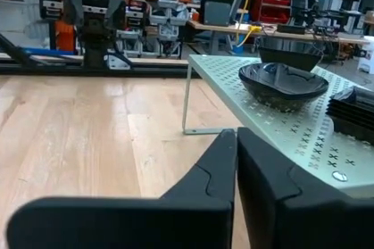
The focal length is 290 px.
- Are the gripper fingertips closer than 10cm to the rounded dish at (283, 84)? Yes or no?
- no
